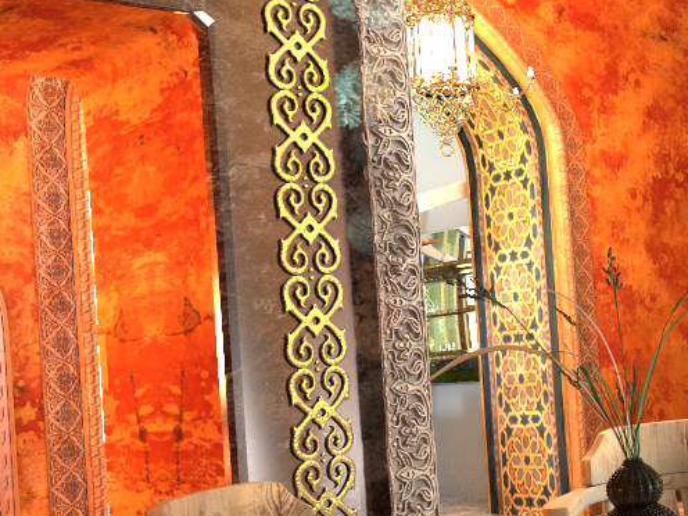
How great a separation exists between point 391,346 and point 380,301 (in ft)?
0.58

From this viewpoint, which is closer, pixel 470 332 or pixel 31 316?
pixel 31 316

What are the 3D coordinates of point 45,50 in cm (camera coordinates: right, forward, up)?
(-108, 502, 77)

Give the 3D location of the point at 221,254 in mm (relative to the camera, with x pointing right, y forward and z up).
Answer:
(-408, 4502, 10)

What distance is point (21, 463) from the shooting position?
24.0 feet

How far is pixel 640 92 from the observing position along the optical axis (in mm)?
10153

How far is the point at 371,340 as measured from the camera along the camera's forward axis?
4754 millimetres

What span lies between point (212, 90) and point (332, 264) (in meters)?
0.75

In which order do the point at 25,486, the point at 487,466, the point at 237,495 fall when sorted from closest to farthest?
the point at 237,495 → the point at 25,486 → the point at 487,466

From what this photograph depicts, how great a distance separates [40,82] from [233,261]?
11.5 ft

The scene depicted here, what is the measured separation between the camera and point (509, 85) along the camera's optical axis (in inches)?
378

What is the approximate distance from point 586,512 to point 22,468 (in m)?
4.15

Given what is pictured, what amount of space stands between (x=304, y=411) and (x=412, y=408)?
1.37ft

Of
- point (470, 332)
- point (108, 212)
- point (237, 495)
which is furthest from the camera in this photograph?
point (470, 332)

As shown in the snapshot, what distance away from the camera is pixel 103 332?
536 centimetres

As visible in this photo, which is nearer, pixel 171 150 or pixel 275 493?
pixel 275 493

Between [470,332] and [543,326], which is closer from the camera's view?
[543,326]

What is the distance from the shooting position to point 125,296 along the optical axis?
516cm

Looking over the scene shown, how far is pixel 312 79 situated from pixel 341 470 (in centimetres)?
148

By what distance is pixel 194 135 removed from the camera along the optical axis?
462cm

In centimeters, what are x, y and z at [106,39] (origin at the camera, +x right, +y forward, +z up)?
(-84, 487, 80)

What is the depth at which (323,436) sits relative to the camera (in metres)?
4.61

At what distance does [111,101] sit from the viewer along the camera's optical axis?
5.23 meters
